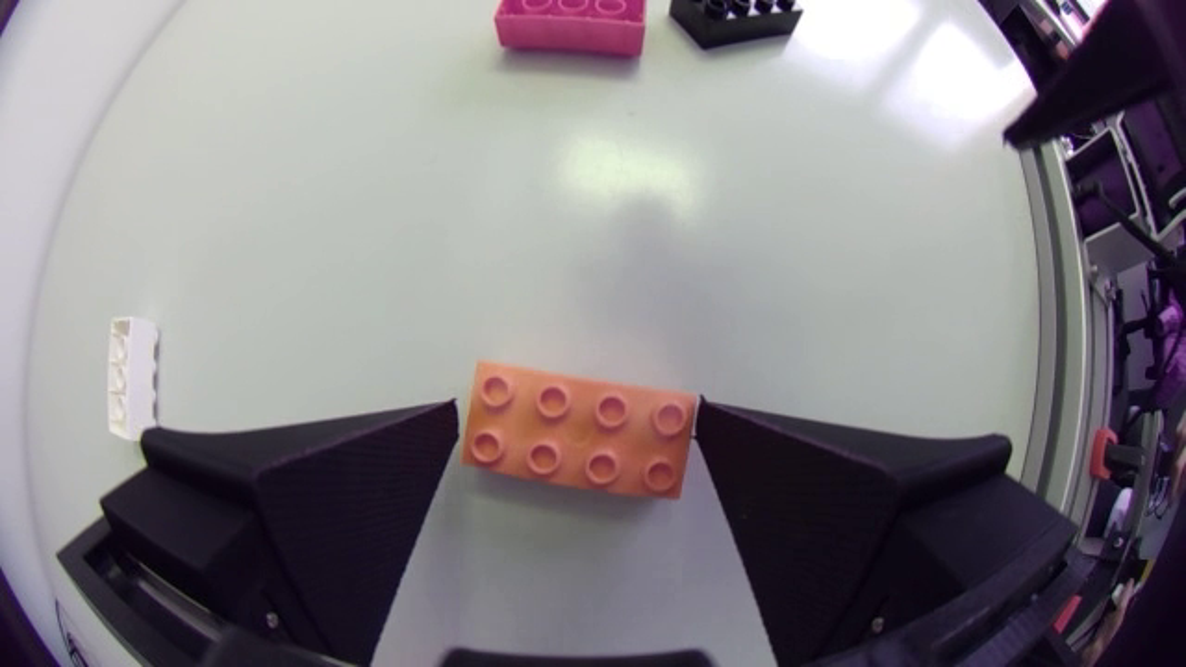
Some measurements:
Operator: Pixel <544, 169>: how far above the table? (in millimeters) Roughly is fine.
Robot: 0mm
